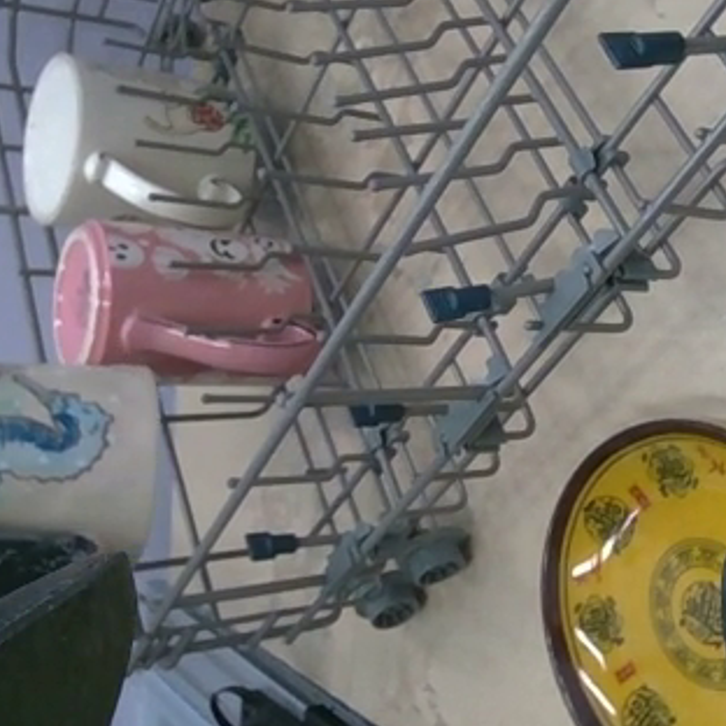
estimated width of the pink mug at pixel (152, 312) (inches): 3.2
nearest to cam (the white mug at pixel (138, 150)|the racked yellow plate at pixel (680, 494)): racked yellow plate
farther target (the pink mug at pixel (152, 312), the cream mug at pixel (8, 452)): pink mug
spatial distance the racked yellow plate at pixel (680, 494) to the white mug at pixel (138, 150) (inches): 14.3
